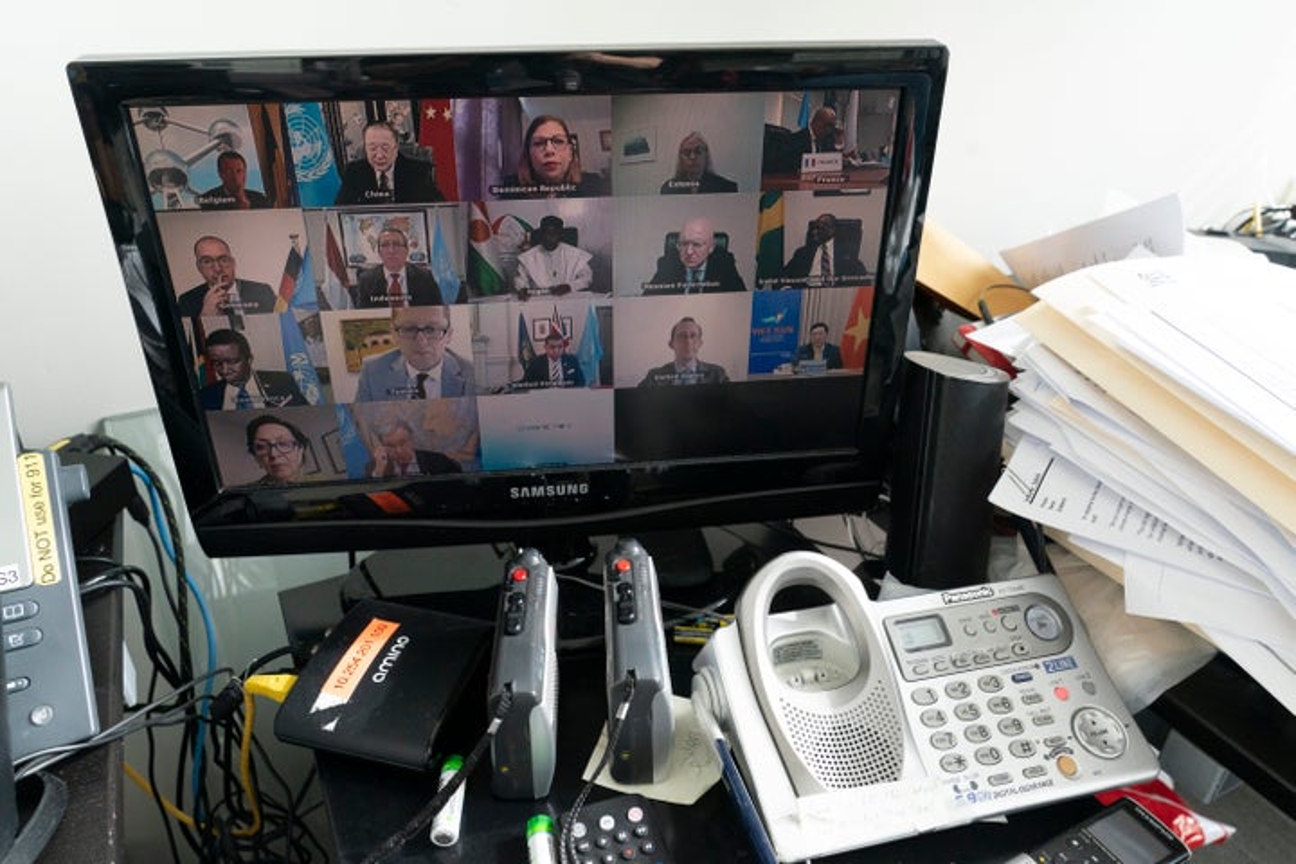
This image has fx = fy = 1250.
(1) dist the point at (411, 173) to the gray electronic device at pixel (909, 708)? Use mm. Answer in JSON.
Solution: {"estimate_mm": 390}
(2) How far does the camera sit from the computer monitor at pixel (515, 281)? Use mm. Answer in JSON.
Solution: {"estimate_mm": 703}
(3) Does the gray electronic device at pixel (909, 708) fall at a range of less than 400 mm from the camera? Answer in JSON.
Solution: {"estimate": false}
